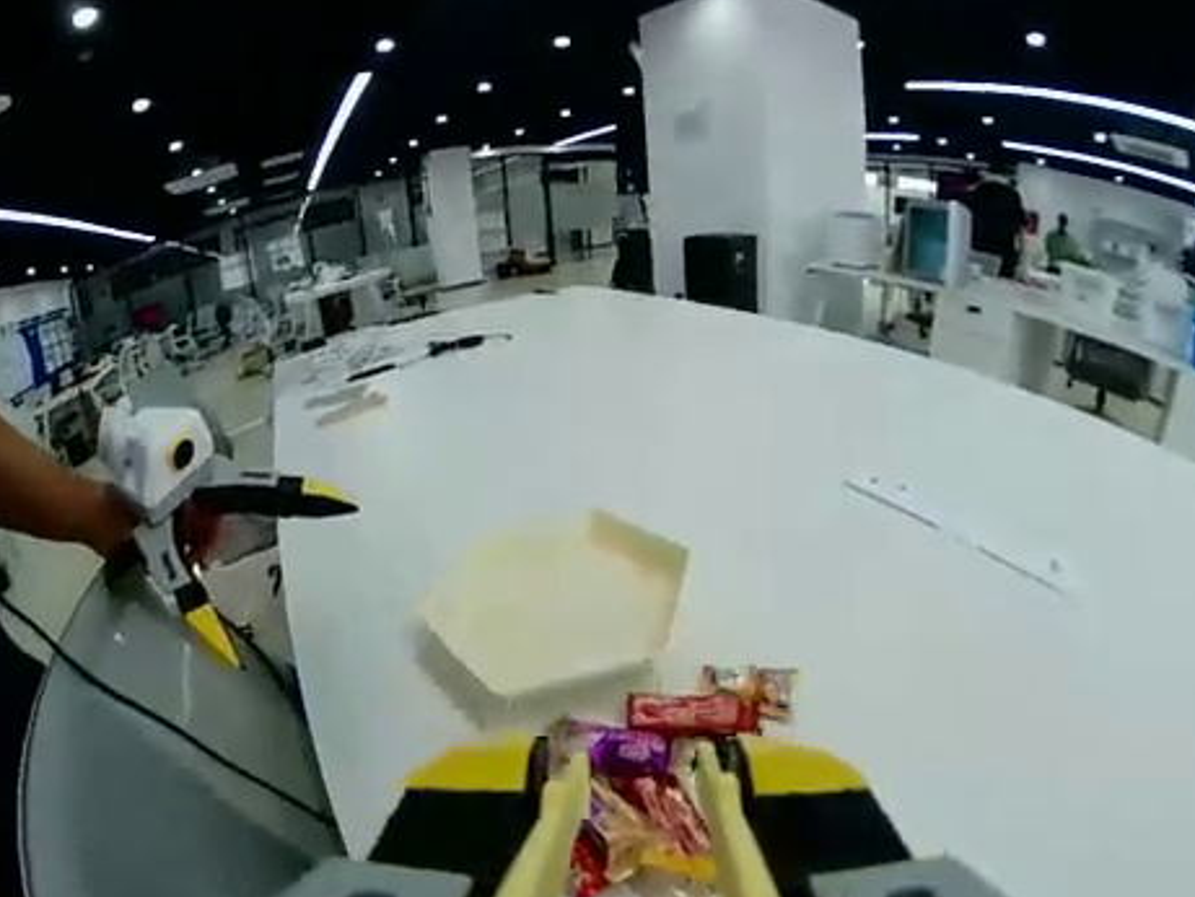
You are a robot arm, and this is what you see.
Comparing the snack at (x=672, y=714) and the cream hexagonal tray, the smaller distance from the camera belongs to the snack.
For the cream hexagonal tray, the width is 206 millimeters.
